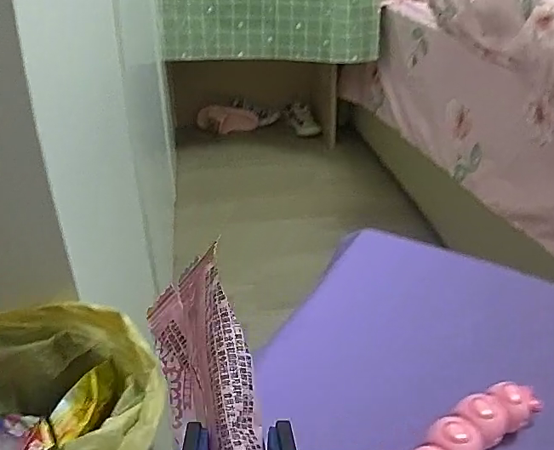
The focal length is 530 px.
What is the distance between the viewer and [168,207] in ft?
4.233

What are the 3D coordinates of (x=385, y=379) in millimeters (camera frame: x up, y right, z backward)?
(-96, 69, -317)

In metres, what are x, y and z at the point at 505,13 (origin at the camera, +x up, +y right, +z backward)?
(0.377, 0.393, -0.801)

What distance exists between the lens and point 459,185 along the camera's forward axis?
118.0 centimetres

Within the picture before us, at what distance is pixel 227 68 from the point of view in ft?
6.558

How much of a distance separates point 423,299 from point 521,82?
677mm

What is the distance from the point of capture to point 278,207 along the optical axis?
1.569 metres

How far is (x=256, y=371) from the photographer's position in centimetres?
32.8

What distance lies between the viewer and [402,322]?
36.5 cm

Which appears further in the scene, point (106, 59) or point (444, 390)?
point (106, 59)

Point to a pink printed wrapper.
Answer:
[219,384]

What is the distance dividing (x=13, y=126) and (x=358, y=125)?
1.715 meters

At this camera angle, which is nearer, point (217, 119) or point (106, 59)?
point (106, 59)

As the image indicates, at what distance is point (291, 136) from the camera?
2029 mm

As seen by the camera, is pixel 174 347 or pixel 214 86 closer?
pixel 174 347

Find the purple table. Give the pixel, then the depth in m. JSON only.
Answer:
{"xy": [534, 333], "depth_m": 0.349}

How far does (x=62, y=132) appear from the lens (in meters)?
0.346

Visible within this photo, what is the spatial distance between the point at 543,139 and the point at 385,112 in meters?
0.804

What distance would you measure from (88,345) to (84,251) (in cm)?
7.6

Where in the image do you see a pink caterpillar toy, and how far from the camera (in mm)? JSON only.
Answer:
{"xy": [457, 448], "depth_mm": 243}
